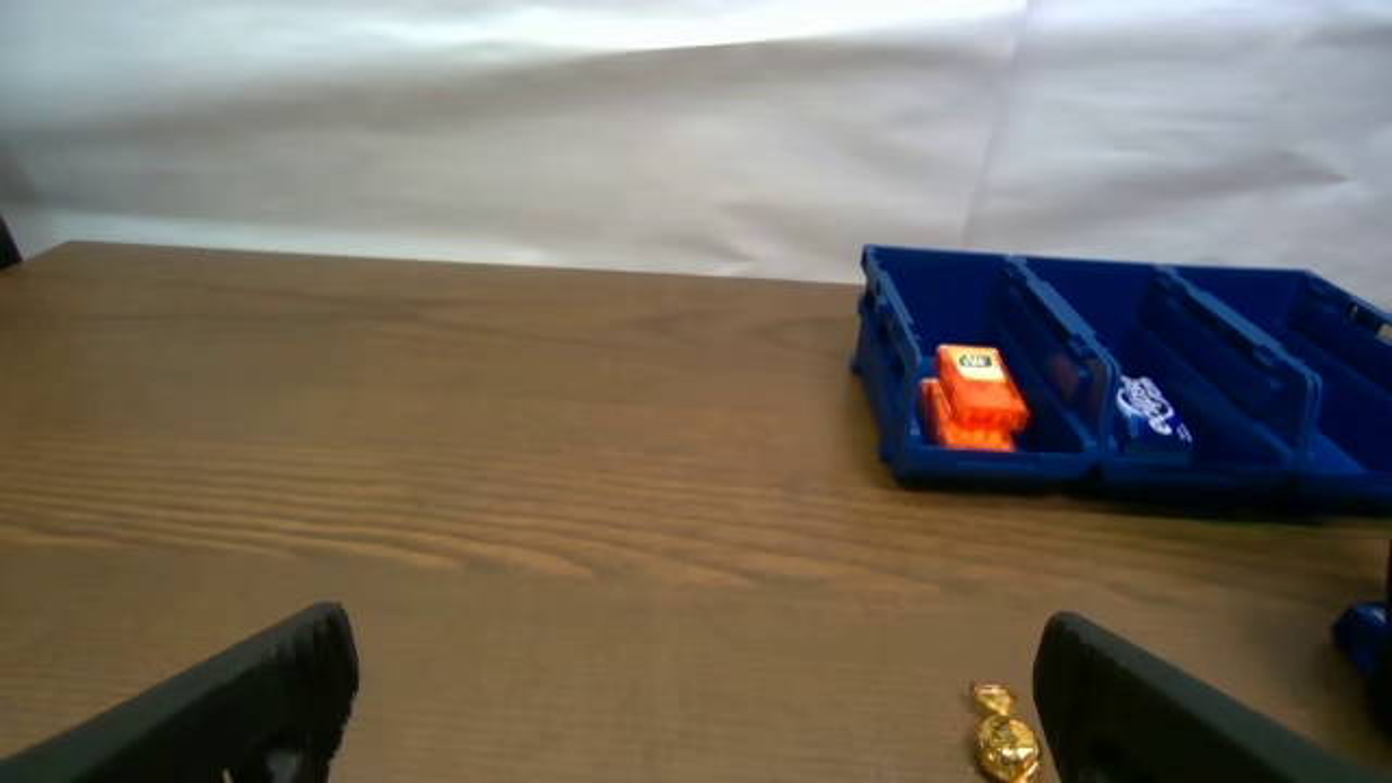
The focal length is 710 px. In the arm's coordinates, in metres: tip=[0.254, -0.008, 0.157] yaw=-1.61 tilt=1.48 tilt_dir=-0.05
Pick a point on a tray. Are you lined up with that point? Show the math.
Tray: pixel (914, 425)
Spot straight below the gripper: below the picture
Error right in the picture ≈ 0.121 m
Error up in the picture ≈ 0.245 m
Picture right, in the arm's axes = (cos(yaw), sin(yaw)) = (cos(-1.61), sin(-1.61)) = (-0.039, -0.999)
Picture up, in the arm's axes = (-sin(yaw), cos(yaw)) = (0.999, -0.039)
Move = error right × picture right + error up × picture up = 0.121 × (-0.039, -0.999) + 0.245 × (0.999, -0.039) = (0.240, -0.130) m
Target = tip + move = (0.254, -0.008) + (0.240, -0.130) = (0.494, -0.138) m
Length of the move = √(0.240² + (-0.130)²) = 0.273 m
Lined up (within 0.02 m)? 0.273 ≥ 0.02, so no
